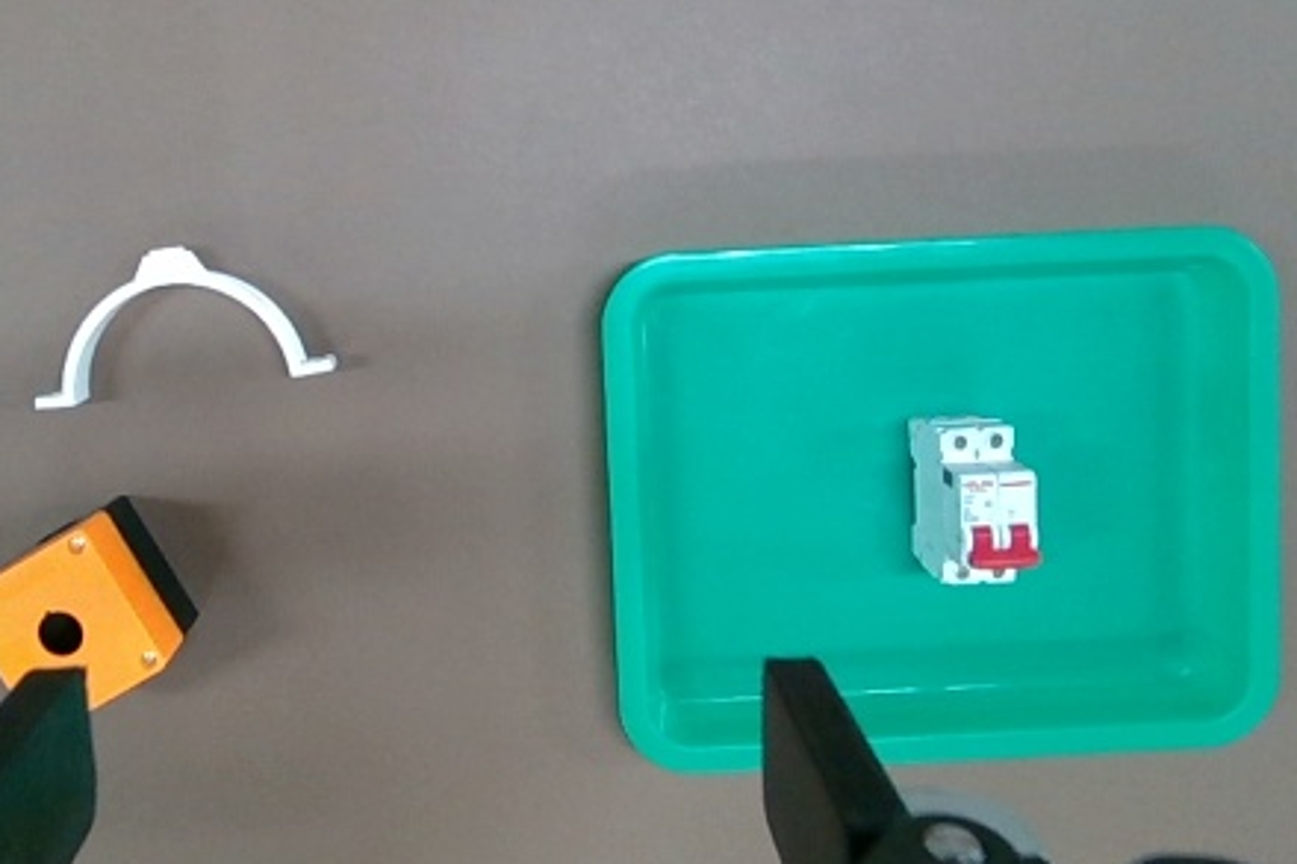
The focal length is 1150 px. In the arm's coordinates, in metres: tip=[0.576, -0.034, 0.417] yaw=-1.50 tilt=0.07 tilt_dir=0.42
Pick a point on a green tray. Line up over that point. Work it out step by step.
Green tray: pixel (658, 529)
Going straight down, the gripper lands at: (493, 339)
Offset right in the picture ≈ 0.084 m
Offset up in the picture ≈ -0.100 m
Picture right, in the arm's axes = (cos(yaw), sin(yaw)) = (cos(-1.50), sin(-1.50)) = (0.071, -0.997)
Picture up, in the arm's axes = (-sin(yaw), cos(yaw)) = (0.997, 0.071)
Move = offset right · picture right + offset up · picture up = 0.084 · (0.071, -0.997) + (-0.100) · (0.997, 0.071) = (-0.094, -0.091) m
Target = tip + move = (0.576, -0.034) + (-0.094, -0.091) = (0.482, -0.125) m
Length of the move = √((-0.094)² + (-0.091)²) = 0.131 m
Lined up to begin with (within 0.02 m)? 0.131 ≥ 0.02, so no
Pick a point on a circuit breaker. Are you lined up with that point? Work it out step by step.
Circuit breaker: pixel (971, 499)
Going straight down, the gripper lands at: (493, 339)
Offset right in the picture ≈ 0.219 m
Offset up in the picture ≈ -0.070 m
Picture right, in the arm's axes = (cos(yaw), sin(yaw)) = (cos(-1.50), sin(-1.50)) = (0.071, -0.997)
Picture up, in the arm's axes = (-sin(yaw), cos(yaw)) = (0.997, 0.071)
Move = offset right · picture right + offset up · picture up = 0.219 · (0.071, -0.997) + (-0.070) · (0.997, 0.071) = (-0.054, -0.223) m
Target = tip + move = (0.576, -0.034) + (-0.054, -0.223) = (0.522, -0.257) m
Length of the move = √((-0.054)² + (-0.223)²) = 0.229 m
Lined up (within 0.02 m)? 0.229 ≥ 0.02, so no
